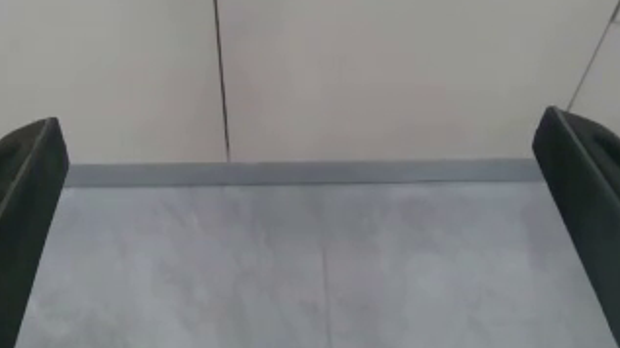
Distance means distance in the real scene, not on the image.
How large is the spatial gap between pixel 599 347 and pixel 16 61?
804mm

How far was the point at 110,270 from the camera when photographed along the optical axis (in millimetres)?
899

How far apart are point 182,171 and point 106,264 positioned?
184mm

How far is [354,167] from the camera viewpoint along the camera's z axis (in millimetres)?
996

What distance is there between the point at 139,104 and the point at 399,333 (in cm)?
44.8

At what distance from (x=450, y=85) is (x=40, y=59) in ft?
1.592

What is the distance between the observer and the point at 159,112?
0.786m

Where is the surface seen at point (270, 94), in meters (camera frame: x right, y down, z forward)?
(-0.049, -0.097, 0.776)

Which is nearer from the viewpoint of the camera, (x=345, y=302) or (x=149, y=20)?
(x=149, y=20)

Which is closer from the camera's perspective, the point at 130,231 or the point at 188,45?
the point at 188,45

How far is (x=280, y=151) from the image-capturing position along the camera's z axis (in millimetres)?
861

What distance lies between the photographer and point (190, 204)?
984mm

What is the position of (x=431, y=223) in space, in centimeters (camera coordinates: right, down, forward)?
(17.9, 7.4, 96.8)

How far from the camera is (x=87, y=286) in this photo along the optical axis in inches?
34.66

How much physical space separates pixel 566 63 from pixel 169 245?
0.584 meters

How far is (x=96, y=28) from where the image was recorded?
67.8 cm

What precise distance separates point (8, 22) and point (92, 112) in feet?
0.507

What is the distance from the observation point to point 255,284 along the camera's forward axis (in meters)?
0.895

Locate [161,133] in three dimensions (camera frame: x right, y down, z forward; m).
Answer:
(-0.194, -0.052, 0.819)

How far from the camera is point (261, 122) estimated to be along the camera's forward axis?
2.670 ft
